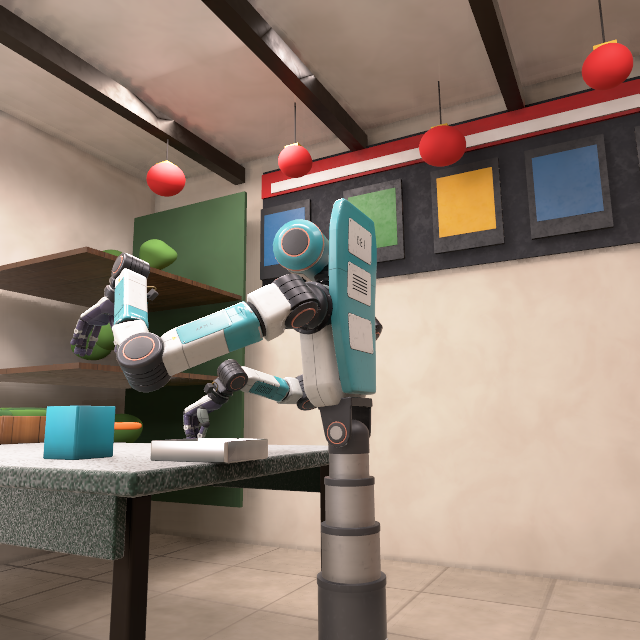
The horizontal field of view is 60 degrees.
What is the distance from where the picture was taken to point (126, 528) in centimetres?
114.0

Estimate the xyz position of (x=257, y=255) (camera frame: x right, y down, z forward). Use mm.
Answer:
(-497, -513, 4389)

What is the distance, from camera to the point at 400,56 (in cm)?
327.1

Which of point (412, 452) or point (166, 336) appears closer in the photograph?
point (166, 336)

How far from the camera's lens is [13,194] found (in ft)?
12.49

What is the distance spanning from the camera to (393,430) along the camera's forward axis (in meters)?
3.64

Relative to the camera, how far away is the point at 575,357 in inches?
125.84

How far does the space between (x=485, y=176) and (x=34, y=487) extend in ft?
10.30

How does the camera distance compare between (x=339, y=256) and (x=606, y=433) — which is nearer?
(x=339, y=256)

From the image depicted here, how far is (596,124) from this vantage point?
10.842 ft

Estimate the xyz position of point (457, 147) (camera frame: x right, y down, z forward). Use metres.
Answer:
(0.811, -1.017, 3.253)

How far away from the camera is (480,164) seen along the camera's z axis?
355.8cm

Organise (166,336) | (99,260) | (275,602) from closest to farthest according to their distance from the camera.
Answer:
1. (166,336)
2. (275,602)
3. (99,260)

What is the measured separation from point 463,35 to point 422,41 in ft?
0.74

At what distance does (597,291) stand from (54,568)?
12.042ft

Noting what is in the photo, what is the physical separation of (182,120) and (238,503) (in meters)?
2.72

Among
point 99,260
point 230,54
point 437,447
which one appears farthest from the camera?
point 437,447

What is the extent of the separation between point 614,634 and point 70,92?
418.6 cm

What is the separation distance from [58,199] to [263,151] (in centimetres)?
159.3

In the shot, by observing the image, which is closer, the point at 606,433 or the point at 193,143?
the point at 606,433

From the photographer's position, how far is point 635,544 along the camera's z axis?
9.590 feet

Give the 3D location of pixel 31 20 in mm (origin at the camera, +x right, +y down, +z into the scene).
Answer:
(-1540, -1599, 2946)

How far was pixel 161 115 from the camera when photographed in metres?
3.74
